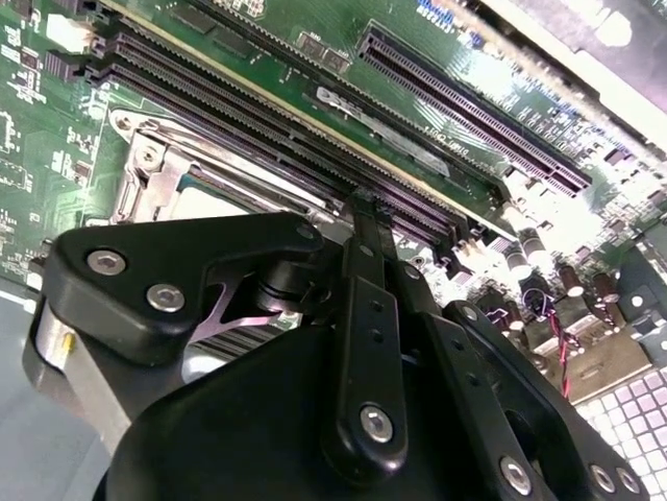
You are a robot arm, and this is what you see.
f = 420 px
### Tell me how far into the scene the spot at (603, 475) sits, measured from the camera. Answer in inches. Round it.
3in.

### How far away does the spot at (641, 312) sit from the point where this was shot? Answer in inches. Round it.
6in.

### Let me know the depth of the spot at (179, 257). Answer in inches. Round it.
3in.

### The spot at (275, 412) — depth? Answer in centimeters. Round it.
6cm.

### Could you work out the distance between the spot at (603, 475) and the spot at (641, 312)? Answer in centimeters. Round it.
11cm.

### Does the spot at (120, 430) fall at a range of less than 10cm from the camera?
Yes.

